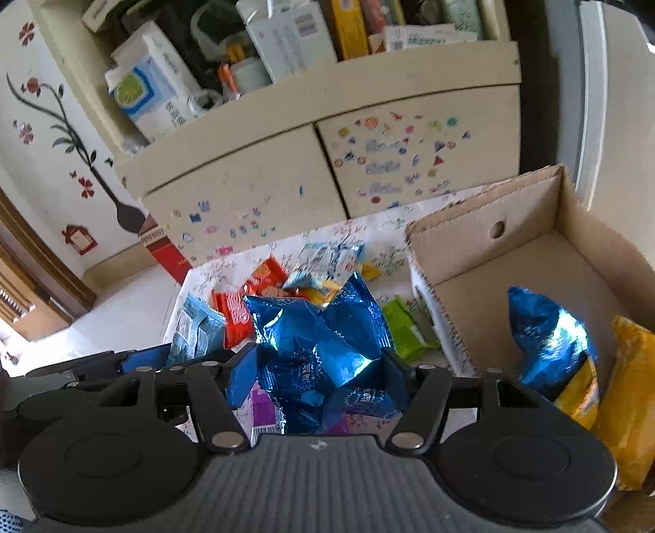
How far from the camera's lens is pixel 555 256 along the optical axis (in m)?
0.240

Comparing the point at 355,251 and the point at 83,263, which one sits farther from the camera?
the point at 83,263

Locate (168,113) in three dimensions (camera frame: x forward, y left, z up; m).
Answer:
(0.305, 0.187, 0.207)

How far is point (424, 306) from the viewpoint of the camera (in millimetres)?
248

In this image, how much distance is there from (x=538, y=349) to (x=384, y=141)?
0.279m

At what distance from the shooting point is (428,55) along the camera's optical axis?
0.247 meters

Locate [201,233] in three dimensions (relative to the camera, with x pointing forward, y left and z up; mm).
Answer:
(420, 171, 69)

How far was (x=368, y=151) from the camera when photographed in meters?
0.337

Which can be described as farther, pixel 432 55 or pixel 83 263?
pixel 83 263

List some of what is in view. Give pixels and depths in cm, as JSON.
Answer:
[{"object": "blue foil bag", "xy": [315, 340], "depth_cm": 12.6}]

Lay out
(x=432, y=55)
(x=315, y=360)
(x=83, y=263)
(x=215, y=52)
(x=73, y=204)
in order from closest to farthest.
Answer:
(x=315, y=360) → (x=432, y=55) → (x=215, y=52) → (x=73, y=204) → (x=83, y=263)

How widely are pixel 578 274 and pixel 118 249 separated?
1362mm

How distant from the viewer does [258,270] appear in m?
0.357

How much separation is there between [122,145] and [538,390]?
507 millimetres

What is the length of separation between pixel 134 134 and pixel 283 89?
22.4 centimetres

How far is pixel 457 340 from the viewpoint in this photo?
7.09 inches

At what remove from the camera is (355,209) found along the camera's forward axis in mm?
399

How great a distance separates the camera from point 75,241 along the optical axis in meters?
0.991
